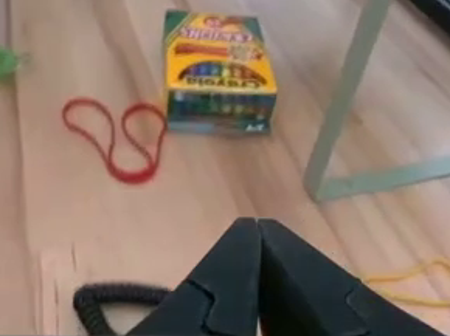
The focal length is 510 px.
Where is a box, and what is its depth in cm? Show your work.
Position in the image: (218, 65)
Endpoints: (166, 72), (272, 72)
Apparent size = 272 - 166 = 106 px
Real size: about 7.2 cm
Depth = focal length * real size / apparent size = 510 * 7.2 / 106 = 34.6 cm
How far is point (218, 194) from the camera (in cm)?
29.5
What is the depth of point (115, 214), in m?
0.28
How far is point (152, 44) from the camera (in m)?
0.40
